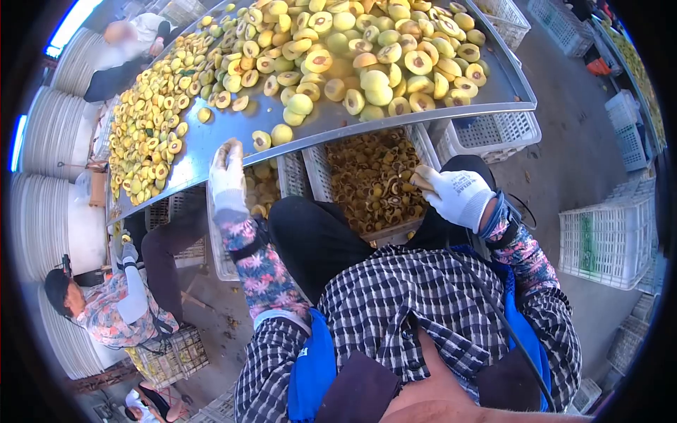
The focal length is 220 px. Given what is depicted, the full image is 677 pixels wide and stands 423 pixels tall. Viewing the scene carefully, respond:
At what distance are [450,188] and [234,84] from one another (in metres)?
0.643

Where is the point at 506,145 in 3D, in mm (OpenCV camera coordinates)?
(501, -175, 504)

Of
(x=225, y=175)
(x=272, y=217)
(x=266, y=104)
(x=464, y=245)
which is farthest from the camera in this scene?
(x=266, y=104)

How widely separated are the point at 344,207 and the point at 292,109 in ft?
1.178

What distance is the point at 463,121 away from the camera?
73.4cm

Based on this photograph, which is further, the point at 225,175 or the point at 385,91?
the point at 385,91

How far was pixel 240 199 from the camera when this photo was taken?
315 mm

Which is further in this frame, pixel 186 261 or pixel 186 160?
pixel 186 261

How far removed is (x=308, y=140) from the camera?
1.487 ft

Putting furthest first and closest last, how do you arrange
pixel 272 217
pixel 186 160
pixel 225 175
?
pixel 186 160 → pixel 272 217 → pixel 225 175

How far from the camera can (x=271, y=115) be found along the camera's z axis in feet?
1.742

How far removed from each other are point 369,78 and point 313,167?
1.043 feet

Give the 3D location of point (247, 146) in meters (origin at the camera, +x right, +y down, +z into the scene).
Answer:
(-0.256, -0.153, 0.538)

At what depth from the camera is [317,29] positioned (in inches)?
16.48

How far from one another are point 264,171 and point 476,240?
2.537 feet

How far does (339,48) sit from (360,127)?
23.3 cm

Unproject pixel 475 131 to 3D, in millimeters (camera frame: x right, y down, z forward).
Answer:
(545, -292, 730)

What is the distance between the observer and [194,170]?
1.948ft

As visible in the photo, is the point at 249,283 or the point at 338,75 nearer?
the point at 249,283

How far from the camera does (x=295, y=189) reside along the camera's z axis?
0.729 meters

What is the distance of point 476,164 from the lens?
0.412 meters

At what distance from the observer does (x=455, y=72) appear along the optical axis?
379mm

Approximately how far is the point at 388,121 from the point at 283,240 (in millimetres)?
333
